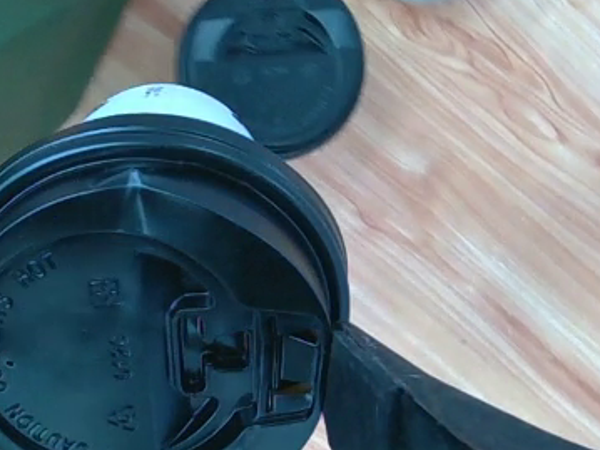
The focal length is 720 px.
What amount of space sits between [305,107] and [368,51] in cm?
13.8

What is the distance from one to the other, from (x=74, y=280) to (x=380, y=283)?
13.92 inches

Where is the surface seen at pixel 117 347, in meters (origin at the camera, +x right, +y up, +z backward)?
(-0.036, -0.024, -0.137)

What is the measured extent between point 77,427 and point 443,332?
14.30 inches

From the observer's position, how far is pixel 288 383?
0.141 meters

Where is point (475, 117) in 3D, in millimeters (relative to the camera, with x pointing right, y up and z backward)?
(106, 66, -474)

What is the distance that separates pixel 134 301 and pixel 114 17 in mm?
298

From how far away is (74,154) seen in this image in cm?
12.7

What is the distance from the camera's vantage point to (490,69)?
0.474 meters

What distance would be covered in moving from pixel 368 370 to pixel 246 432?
0.042 m

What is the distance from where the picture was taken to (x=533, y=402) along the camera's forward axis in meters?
0.489

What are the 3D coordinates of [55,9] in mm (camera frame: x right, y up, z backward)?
(-100, 89, -284)

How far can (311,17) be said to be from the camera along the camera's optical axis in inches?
13.29

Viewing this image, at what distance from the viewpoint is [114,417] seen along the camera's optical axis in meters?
0.142

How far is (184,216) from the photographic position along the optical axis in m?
0.128

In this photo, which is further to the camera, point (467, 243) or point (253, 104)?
point (467, 243)

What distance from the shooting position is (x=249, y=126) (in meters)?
0.339

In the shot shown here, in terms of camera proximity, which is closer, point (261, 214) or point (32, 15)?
point (261, 214)

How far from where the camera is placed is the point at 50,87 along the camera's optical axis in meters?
0.325

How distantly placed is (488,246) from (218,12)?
24.3cm

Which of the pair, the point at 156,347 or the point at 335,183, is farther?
the point at 335,183

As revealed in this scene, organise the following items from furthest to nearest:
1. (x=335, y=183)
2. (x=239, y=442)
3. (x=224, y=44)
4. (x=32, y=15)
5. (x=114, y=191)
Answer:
(x=335, y=183) > (x=224, y=44) > (x=32, y=15) > (x=239, y=442) > (x=114, y=191)

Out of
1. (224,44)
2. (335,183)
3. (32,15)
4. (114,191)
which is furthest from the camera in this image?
(335,183)
